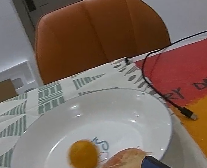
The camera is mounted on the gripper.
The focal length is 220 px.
Q: In terms of depth, which comes first from the camera: the small orange fruit located at [83, 156] or the spot at pixel [136, 97]?
A: The small orange fruit located at [83, 156] is nearer.
Q: Depth estimate for the spot at pixel [38, 126], please.
A: Close to 31.5 cm.
Q: What's the depth of the spot at pixel [65, 167] in this frame?
A: The spot at pixel [65, 167] sits about 26.4 cm away.
Q: is the spot at pixel [165, 22] closer than 100 cm to the camera
A: no
Q: Please report the distance between the lens and the spot at pixel [120, 42].
A: It's about 80.4 cm away.
Q: is the spot at pixel [12, 115] closer than 19 cm to the camera
A: no
Q: Compute the norm of the vector from the spot at pixel [165, 22] to the spot at pixel [89, 89].
A: Somewhere around 111.5 cm.
